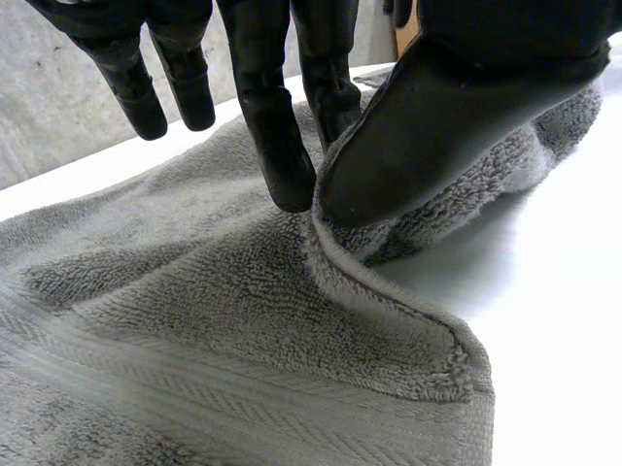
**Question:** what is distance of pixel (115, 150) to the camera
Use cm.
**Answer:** I'd estimate 65.5 centimeters.

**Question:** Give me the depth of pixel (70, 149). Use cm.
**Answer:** I'd say 64.0 centimeters.

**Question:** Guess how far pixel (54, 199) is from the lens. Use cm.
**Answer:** Roughly 48.6 centimeters.

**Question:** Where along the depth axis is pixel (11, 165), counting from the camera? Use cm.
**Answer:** Roughly 58.3 centimeters.

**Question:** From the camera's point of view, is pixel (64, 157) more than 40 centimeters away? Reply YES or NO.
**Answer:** YES

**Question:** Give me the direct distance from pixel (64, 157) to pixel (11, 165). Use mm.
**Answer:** About 75 millimeters apart.

